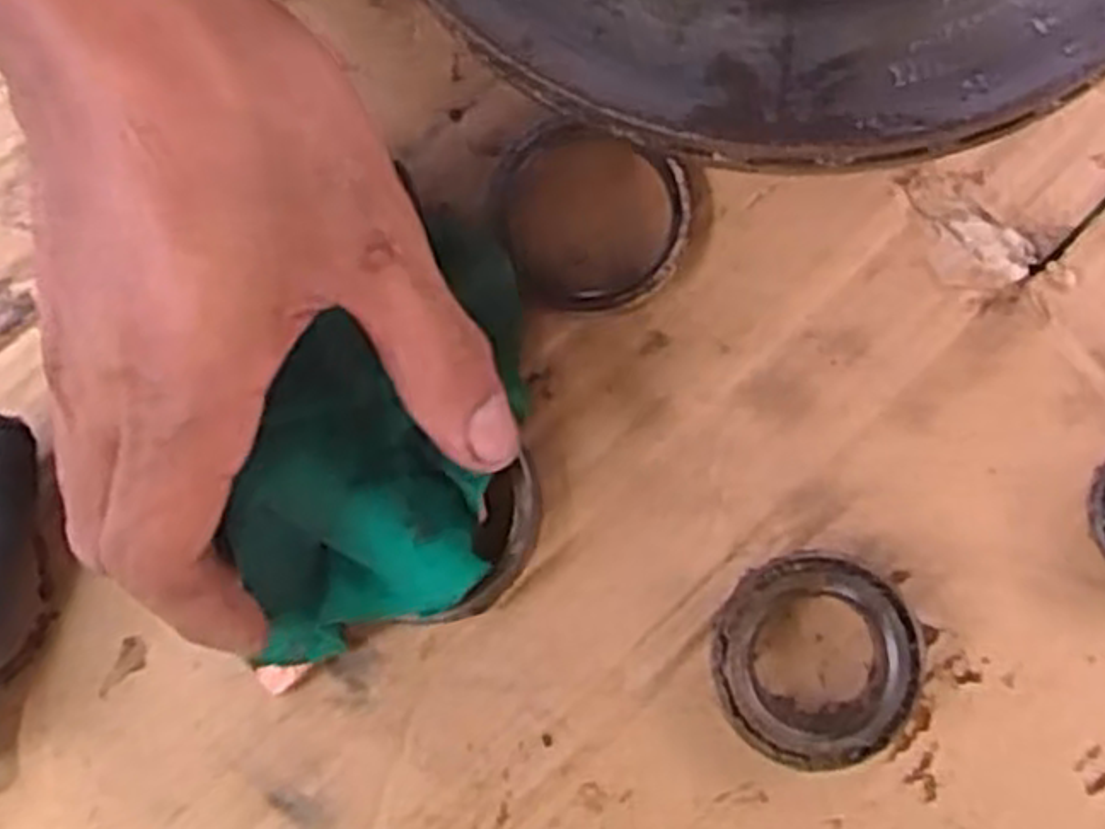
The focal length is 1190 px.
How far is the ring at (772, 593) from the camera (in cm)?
33.0
